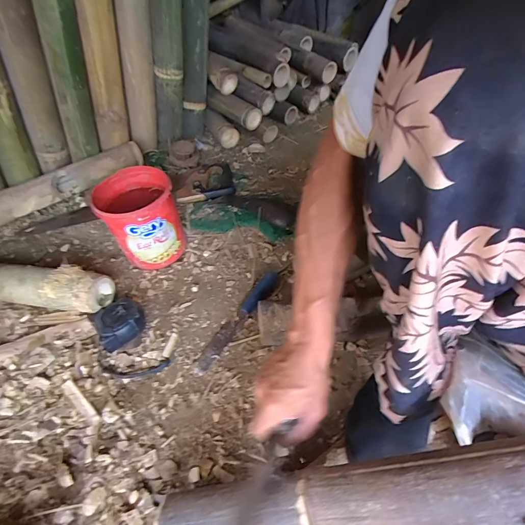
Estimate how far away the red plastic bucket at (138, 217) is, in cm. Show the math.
Edges: (117, 171), (174, 263)
True size ≈ 21.7 cm
Apparent size = sqrt((174 - 117)^2 + (263 - 171)^2) = 108 px
Focal length ≈ 330 px
Depth = focal length * true size / apparent size = 330 * 21.7 / 108 = 66.3 cm
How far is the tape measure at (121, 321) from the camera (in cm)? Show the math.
Edges: (98, 338), (144, 311)
True size ≈ 9.4 cm
Apparent size = sqrt((144 - 98)^2 + (338 - 311)^2) = 53 px
Depth = focal length * true size / apparent size = 330 * 9.4 / 53 = 58.5 cm
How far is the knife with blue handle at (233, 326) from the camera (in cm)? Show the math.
Edges: (277, 272), (196, 369)
True size ≈ 22.8 cm
Apparent size = sqrt((277 - 196)^2 + (369 - 272)^2) = 126 px
Depth = focal length * true size / apparent size = 330 * 22.8 / 126 = 59.7 cm
